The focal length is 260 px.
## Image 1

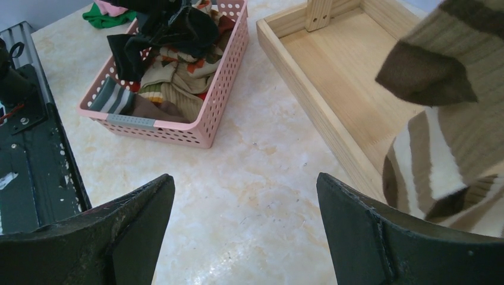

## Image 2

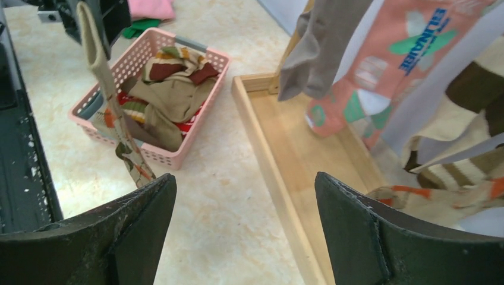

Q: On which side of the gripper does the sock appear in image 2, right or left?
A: Right
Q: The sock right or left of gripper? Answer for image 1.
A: Left
